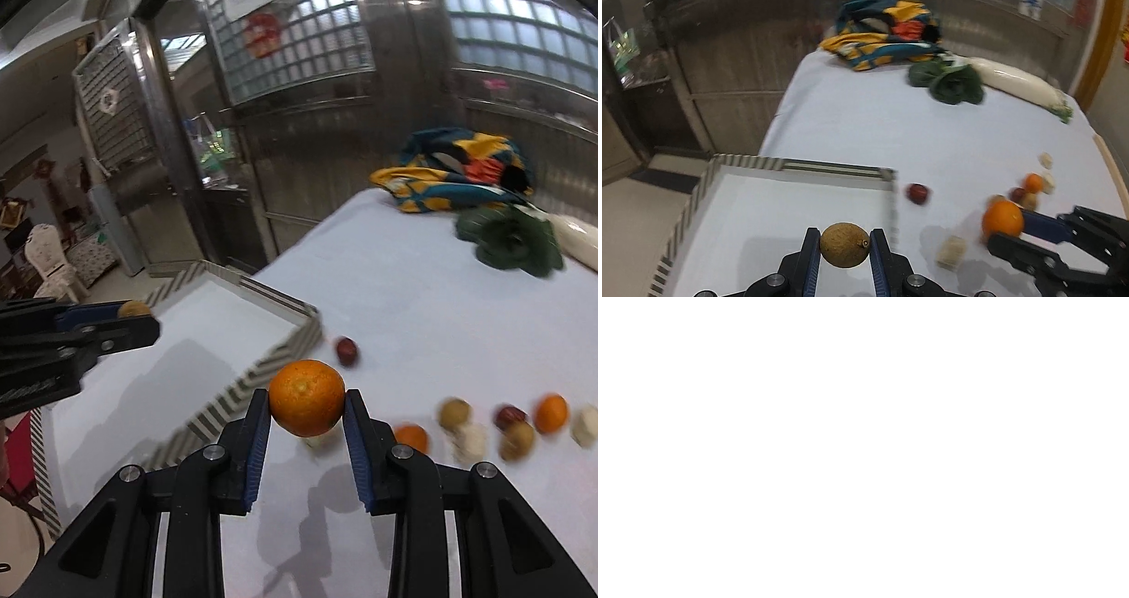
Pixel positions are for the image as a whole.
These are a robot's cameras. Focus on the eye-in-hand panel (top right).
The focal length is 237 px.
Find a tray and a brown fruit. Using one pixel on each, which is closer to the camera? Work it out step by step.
Tray: at (785, 163), depth ≈ 27.5 cm
Brown fruit: at (845, 245), depth ≈ 10.9 cm
Compare the depths: 10.9 < 27.5
Answer: brown fruit
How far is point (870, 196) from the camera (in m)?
0.270
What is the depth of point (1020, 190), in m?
0.253
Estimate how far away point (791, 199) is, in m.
0.268
